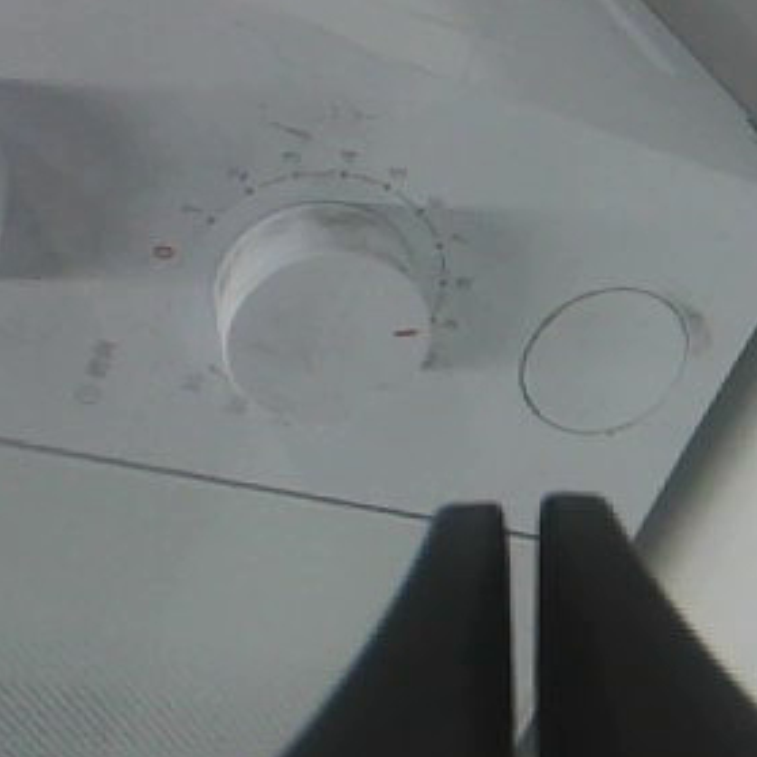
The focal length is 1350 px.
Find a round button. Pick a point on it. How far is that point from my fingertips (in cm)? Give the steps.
Where the fingertips would meet: at (500, 598), depth: about 12.0 cm
Round button: at (600, 364), depth: about 27.2 cm
Forward = object depth - fingertip depth = 27.2 - 12.0 = 15.2 cm
Right of the fingertips: about 2.0 cm
Down from the fingertips: about -0.7 cm
Straight-line distance = sqrt(forward^2 + right^2 + down^2) = sqrt(15.2^2 + 2.0^2 + (-0.7)^2) = 15.3 cm
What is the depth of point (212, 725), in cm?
30.0
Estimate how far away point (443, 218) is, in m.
0.25
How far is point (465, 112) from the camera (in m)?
0.24
